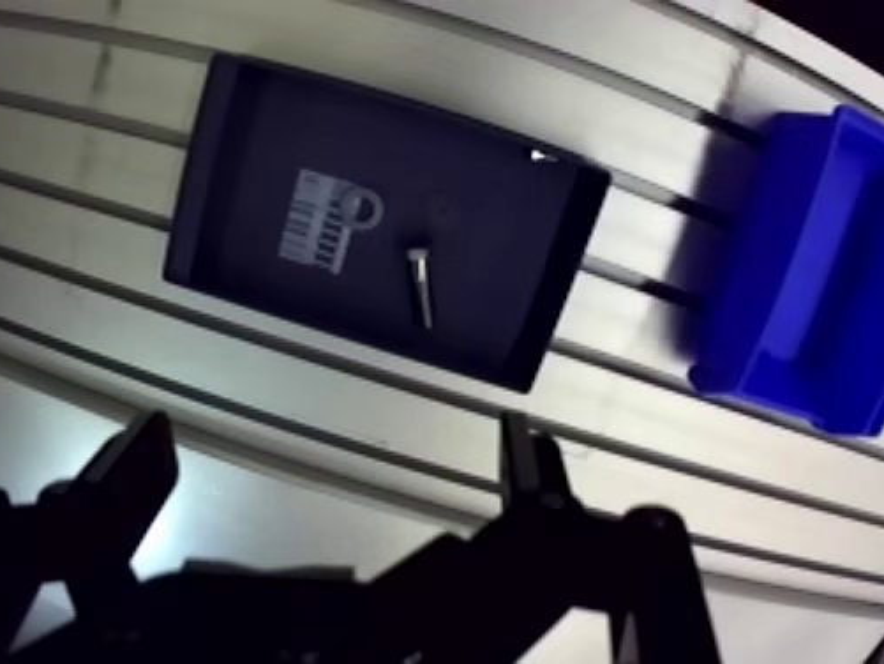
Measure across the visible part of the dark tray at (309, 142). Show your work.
Actual size ≈ 12.9 cm
Edge pixels: (343, 336), (416, 103)
Apparent size = sqrt((416 - 343)^2 + (336 - 103)^2) = 244 px
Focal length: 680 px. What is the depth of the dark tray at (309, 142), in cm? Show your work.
Distance from the camera = focal length * actual size / apparent size = 680 * 12.9 / 244 = 36.0 cm
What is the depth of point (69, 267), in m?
0.375
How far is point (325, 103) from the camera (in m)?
0.332
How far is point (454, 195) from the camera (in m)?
0.348
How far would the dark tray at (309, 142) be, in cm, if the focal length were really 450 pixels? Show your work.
Distance from the camera = focal length * actual size / apparent size = 450 * 12.9 / 244 = 23.8 cm
